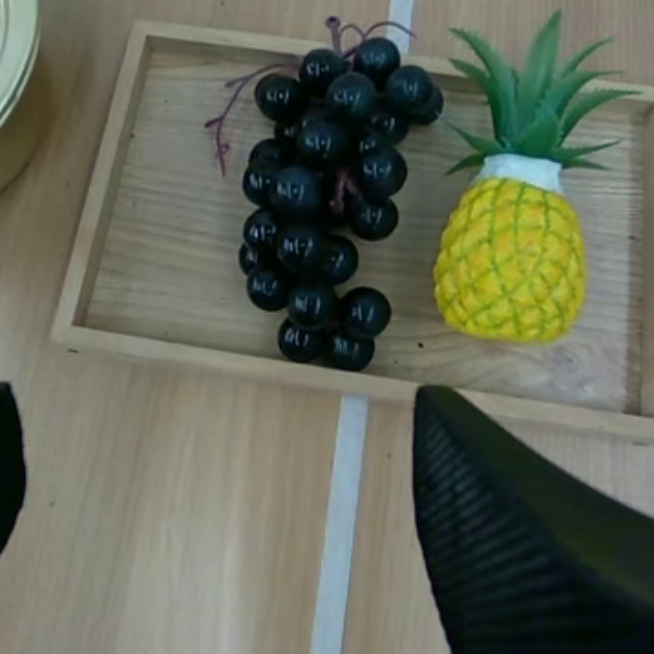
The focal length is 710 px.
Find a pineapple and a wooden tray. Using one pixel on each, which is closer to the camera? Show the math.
Pineapple: at (508, 267), depth ≈ 26.5 cm
Wooden tray: at (152, 291), depth ≈ 32.5 cm
Depths: 26.5 < 32.5
Closer to the camera: pineapple
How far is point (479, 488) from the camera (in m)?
0.085
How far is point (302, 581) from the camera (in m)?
0.294
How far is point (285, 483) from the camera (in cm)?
30.6
